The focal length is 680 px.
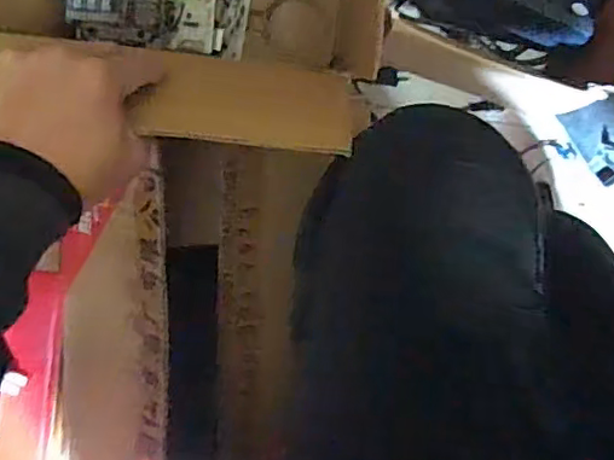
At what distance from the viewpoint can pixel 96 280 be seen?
1.703 feet

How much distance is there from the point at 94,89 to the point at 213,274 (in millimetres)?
189

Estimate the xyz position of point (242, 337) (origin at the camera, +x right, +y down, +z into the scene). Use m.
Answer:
(-0.044, 0.073, 0.524)

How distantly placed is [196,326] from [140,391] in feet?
0.175

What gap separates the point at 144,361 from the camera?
499 mm

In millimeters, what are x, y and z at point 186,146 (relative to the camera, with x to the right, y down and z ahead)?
(-82, -61, 485)

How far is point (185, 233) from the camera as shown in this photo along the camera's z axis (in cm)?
50.4

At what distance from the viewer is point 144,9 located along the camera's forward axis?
634 millimetres

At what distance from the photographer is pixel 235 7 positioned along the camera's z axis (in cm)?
73.4

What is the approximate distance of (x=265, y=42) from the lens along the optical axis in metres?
0.749

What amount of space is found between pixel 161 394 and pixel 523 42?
1.549ft

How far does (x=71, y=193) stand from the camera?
0.375 m

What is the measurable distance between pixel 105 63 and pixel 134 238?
0.146 metres

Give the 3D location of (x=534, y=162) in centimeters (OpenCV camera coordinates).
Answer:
(28.4, -8.5, 82.3)

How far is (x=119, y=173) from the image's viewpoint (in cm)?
38.7

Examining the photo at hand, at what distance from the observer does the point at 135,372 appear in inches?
19.87
